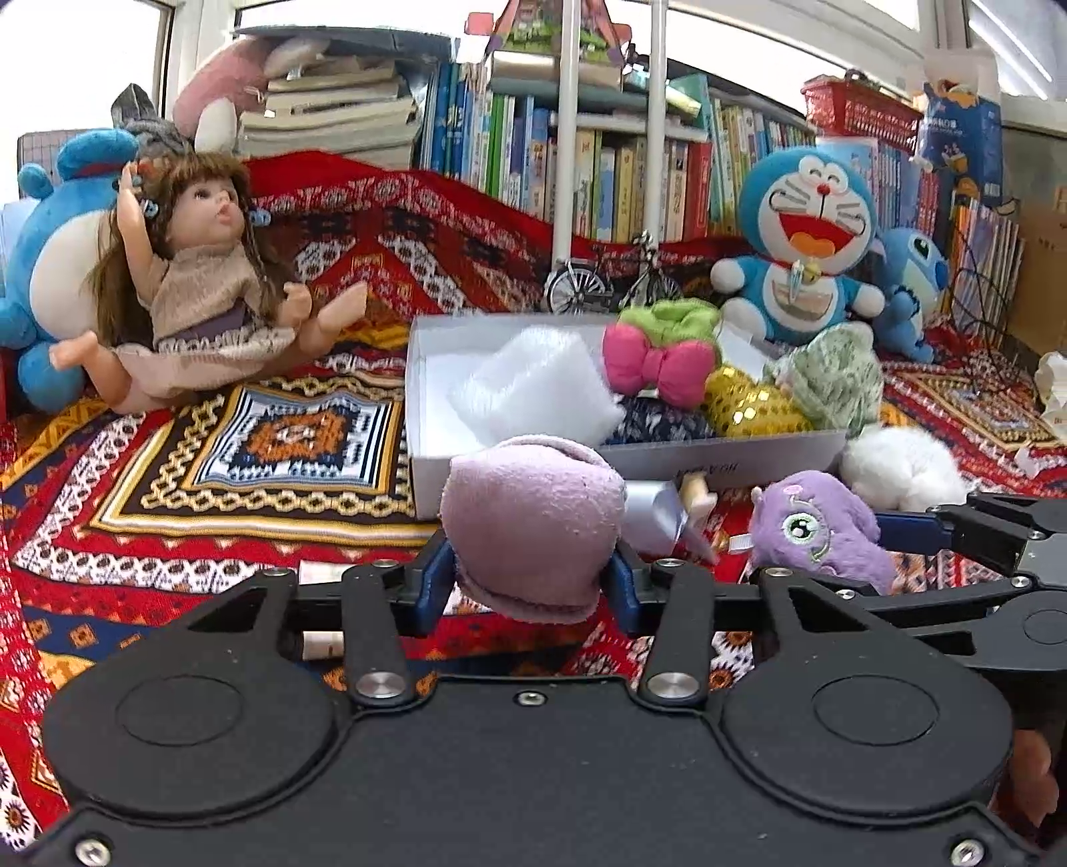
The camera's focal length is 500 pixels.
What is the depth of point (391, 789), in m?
0.041
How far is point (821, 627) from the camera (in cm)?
7.8
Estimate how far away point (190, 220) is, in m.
0.301
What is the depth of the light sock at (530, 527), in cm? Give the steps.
Physical size ≈ 4.6 cm
Endpoints: (440, 507), (615, 546)
Size in the image = √((615 − 440)² + (546 − 507)²) = 179 px
Distance from the camera = focal length × physical size ÷ size in the image = 500 × 4.6 ÷ 179 = 12.8 cm
